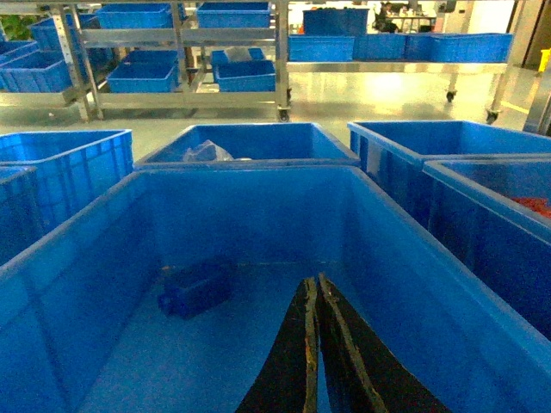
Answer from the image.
### Which of the bin at 413,284 and the spot at 197,309 is the camera farther from?
the spot at 197,309

### Which of the spot at 396,230 and the spot at 325,341 is the camera farther from?
the spot at 396,230

### Which of the spot at 208,278 and the spot at 68,396 is the camera farther from?
the spot at 208,278

### Which of the spot at 208,291 and the spot at 294,334 is the camera farther from?
the spot at 208,291

